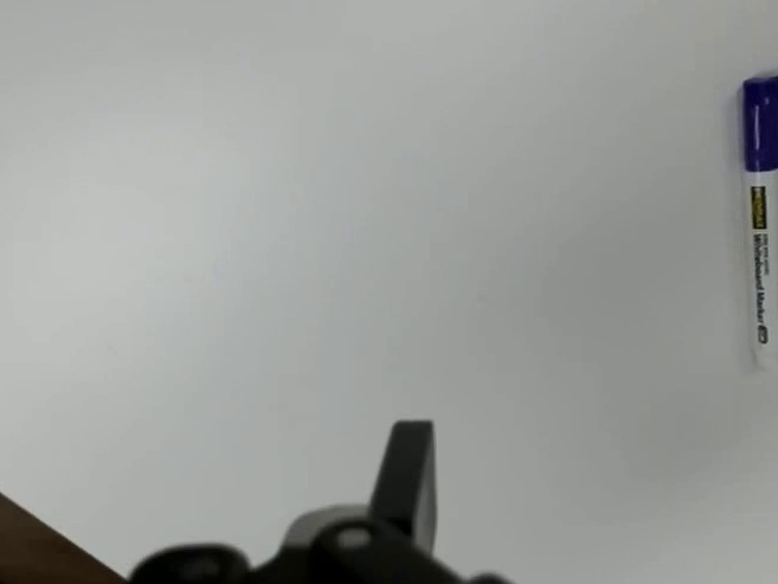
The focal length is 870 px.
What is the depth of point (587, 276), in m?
0.415
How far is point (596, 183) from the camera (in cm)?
39.6
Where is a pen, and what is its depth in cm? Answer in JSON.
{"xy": [766, 104], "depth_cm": 36.6}
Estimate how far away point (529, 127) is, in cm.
38.8
